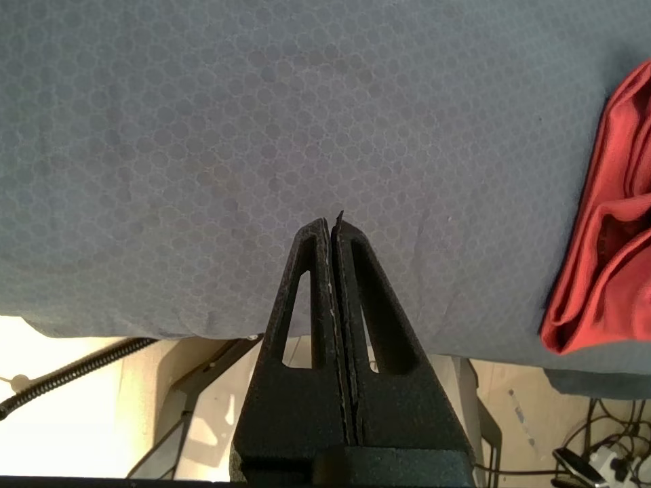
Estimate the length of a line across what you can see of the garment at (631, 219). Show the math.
Real size: about 16.8 cm
Opposite edges: (631, 71), (631, 340)
Size in pixels = 340 - 71 = 269 px
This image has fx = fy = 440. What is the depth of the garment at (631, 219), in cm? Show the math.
Distance = focal length * real size / size in pixels = 440 * 16.8 / 269 = 27.5 cm
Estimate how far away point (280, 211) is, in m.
0.210
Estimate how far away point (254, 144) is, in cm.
19.4
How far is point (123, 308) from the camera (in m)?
0.222
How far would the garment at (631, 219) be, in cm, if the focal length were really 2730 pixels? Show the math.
Distance = focal length * real size / size in pixels = 2730 * 16.8 / 269 = 170.5 cm
